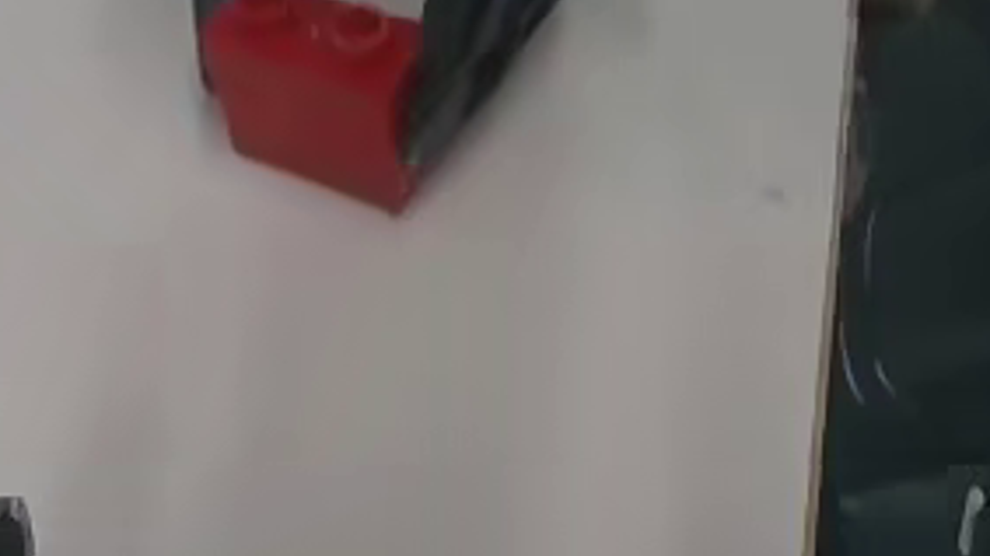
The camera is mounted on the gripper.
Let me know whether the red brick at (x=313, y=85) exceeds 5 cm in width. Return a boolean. false
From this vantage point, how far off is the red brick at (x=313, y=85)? Around 21.2 cm.
